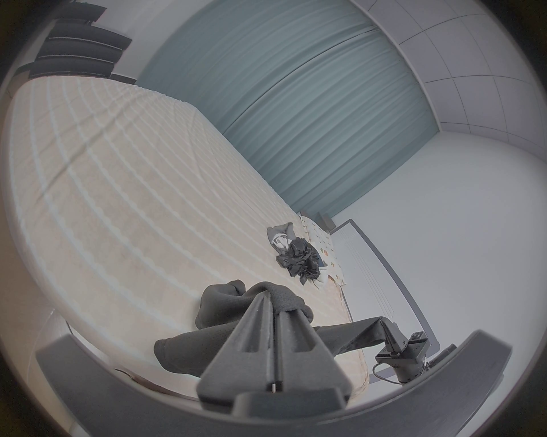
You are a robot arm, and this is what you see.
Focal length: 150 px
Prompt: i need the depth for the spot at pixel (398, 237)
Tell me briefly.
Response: The estimated depth of the spot at pixel (398, 237) from the camera is 1030 millimeters.

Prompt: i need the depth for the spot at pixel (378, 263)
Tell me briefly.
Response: The estimated depth of the spot at pixel (378, 263) from the camera is 999 millimeters.

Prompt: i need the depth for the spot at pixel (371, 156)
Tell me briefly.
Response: The estimated depth of the spot at pixel (371, 156) from the camera is 1548 millimeters.

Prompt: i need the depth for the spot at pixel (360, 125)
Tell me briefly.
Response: The estimated depth of the spot at pixel (360, 125) from the camera is 1387 millimeters.

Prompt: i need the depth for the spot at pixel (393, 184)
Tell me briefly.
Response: The estimated depth of the spot at pixel (393, 184) from the camera is 1468 millimeters.

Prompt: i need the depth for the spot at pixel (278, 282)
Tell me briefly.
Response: The estimated depth of the spot at pixel (278, 282) from the camera is 541 millimeters.

